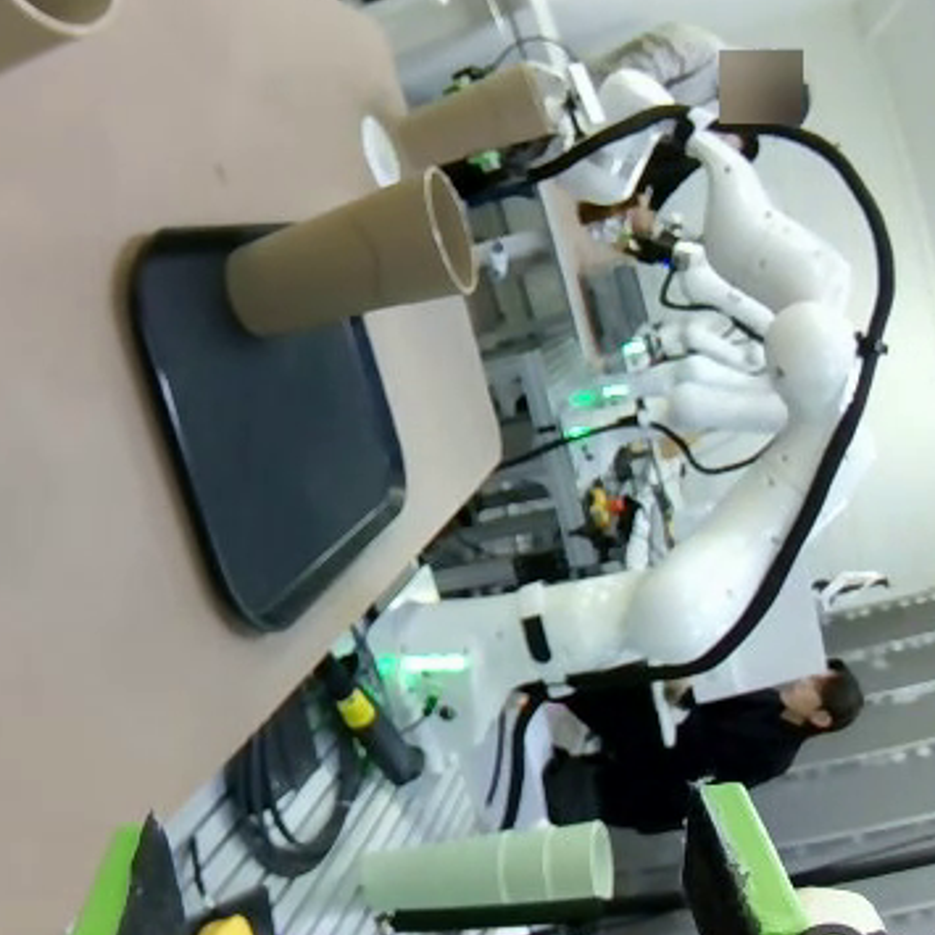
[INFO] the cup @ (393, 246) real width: 7.2 centimeters
